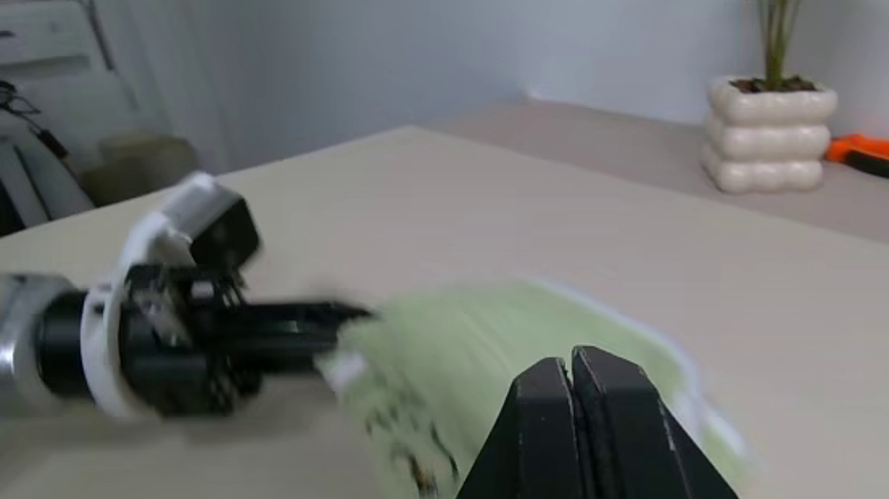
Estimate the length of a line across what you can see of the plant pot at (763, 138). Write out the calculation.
Actual size ~ 9.6 cm
Opposite edges: (706, 132), (827, 145)
Apparent size = sqrt((827 - 706)**2 + (145 - 132)**2) = 122 px
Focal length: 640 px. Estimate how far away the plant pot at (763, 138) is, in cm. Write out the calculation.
Distance from the camera = focal length * actual size / apparent size = 640 * 9.6 / 122 = 50.4 cm
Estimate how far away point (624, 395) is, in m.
0.074
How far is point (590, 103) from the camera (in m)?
0.784
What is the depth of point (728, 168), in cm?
51.6
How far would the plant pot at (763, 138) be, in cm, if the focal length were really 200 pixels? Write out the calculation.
Distance from the camera = focal length * actual size / apparent size = 200 * 9.6 / 122 = 15.7 cm
